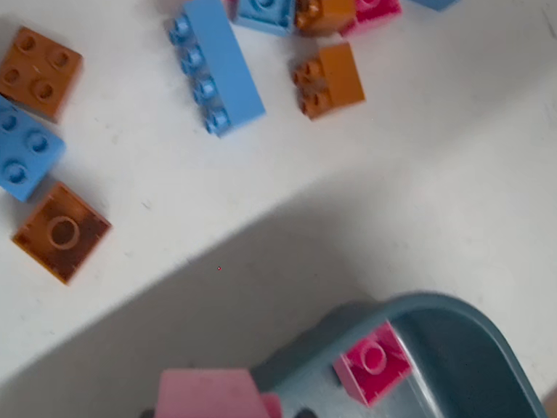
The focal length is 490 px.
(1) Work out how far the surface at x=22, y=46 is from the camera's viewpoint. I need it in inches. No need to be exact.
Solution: Depth: 8 in.
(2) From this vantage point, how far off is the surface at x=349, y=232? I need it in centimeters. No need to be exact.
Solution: Depth: 29 cm.
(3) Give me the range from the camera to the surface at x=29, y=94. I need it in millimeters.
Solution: Its depth is about 214 mm.
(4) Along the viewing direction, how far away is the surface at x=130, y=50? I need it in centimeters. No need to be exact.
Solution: Maybe 25 cm.
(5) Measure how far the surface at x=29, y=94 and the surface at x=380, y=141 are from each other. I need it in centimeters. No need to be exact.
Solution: Around 20 cm.
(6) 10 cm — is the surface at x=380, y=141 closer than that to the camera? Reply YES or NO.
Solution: NO
